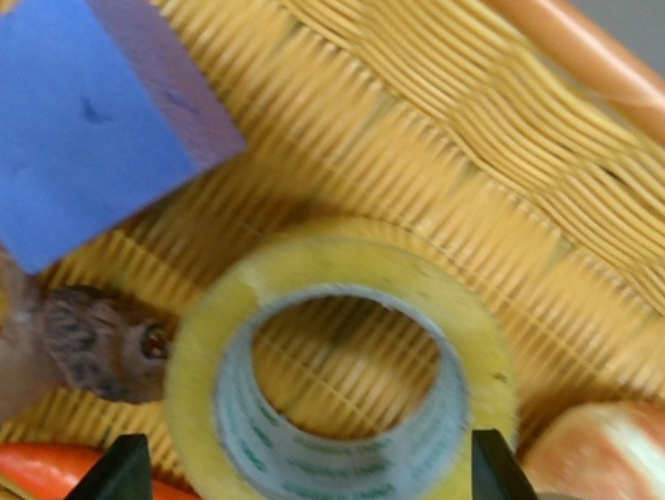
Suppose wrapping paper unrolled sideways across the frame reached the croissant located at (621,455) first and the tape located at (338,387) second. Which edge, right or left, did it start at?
right
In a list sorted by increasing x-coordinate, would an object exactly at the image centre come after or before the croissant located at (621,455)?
before
